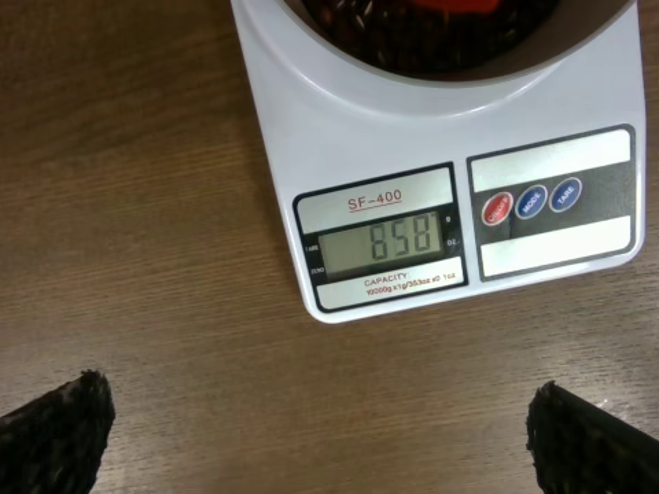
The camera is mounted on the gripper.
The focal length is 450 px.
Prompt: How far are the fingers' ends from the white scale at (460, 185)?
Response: Something like 12.2 cm.

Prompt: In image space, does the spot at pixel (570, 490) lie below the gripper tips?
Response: Yes.

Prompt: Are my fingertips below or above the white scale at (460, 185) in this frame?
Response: The fingertips appear below the white scale at (460, 185) in the frame.

